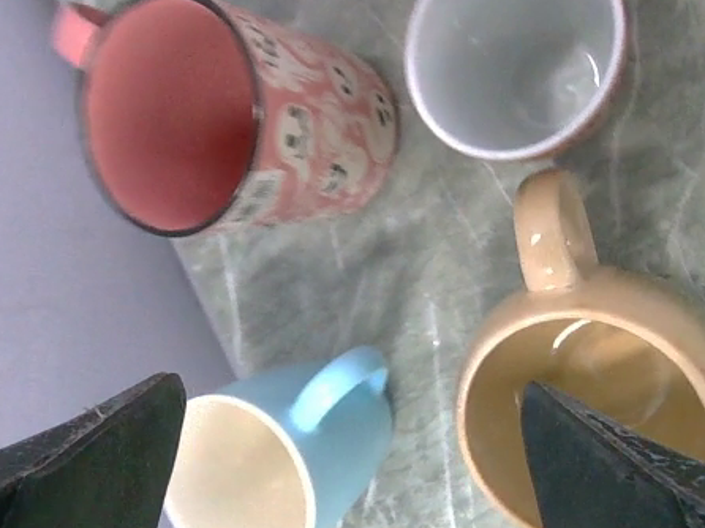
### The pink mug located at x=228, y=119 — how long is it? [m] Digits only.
0.133

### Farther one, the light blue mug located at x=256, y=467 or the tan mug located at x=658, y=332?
light blue mug

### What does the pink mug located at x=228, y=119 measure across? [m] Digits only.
0.075

